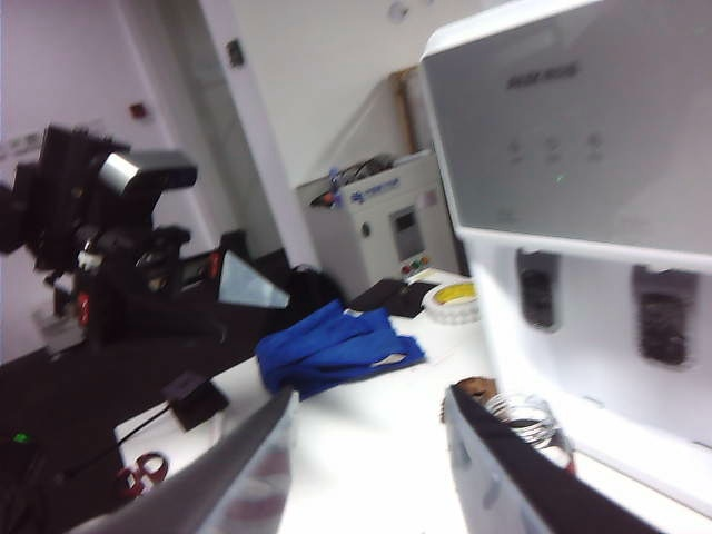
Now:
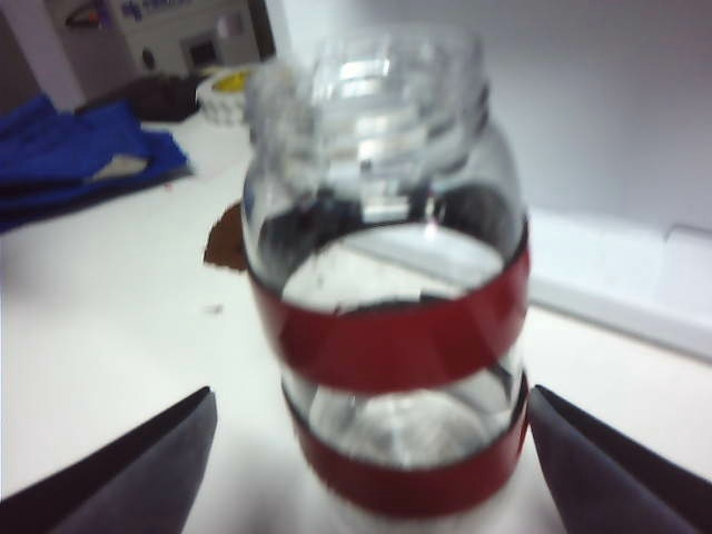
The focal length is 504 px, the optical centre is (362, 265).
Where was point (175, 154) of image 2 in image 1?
[418, 350]
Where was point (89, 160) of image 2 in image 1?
[374, 354]
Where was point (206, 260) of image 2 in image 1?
[441, 421]
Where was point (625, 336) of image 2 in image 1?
[653, 489]
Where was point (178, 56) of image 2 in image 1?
[387, 226]
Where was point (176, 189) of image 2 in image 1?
[419, 371]
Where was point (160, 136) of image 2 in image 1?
[409, 338]
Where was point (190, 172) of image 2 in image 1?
[425, 361]
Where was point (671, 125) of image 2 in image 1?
[663, 393]
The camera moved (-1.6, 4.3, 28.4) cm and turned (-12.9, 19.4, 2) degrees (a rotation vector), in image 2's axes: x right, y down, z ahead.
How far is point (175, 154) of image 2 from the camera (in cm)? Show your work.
Same point in image 1: (418, 350)
Lens distortion: small
Corrected for the turn = (418, 350) rotated by (12.9, -19.4, -2) degrees = (246, 236)
Disparity in y = 236 - 154 = 82 px
Pixels from centre = 236 - 265 = -29 px
Depth = (focal length × move down - pixels from centre × move ahead) / disparity = (504 × 4.3 - (-29) × 28.4) / 82 = (2167.2 - (-823.6)) / 82 = 2990.8 / 82 = 36.5 cm
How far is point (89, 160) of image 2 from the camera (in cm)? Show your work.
Same point in image 1: (374, 354)
Lens distortion: small
Corrected for the turn = (374, 354) rotated by (12.9, -19.4, -2) degrees = (200, 243)
Disparity in x = 200 - 89 = 111 px
Pixels from centre = 200 - 362 = -162 px
Depth = (focal length × move right - pixels from centre × move ahead) / disparity = (504 × (-1.6) - (-162) × 28.4) / 111 = (-806.4 - (-4600.8)) / 111 = 3794.4 / 111 = 34.2 cm
